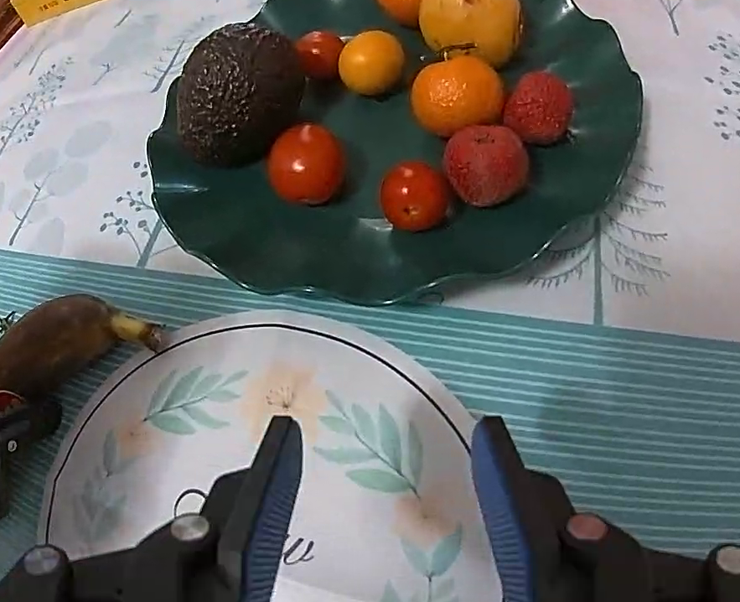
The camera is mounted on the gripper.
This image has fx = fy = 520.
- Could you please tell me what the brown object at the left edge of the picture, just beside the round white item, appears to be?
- It appears to be a banana with a darkened, brown peel.
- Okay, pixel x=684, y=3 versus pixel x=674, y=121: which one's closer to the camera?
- Pixel x=674, y=121.
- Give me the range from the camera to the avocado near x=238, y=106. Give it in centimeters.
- 21.2 centimetres.
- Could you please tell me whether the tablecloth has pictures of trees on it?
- Yes, it does.
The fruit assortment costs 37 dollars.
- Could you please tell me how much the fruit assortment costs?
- 37 dollars.
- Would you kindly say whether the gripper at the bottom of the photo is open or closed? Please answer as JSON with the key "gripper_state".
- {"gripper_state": "open"}
